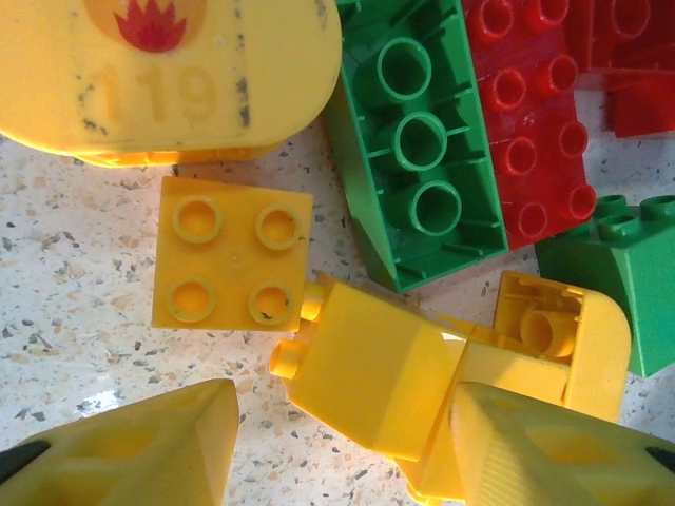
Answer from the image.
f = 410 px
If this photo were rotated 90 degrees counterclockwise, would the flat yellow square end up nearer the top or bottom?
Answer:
Bottom
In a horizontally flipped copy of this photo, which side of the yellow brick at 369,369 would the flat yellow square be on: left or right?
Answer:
Right
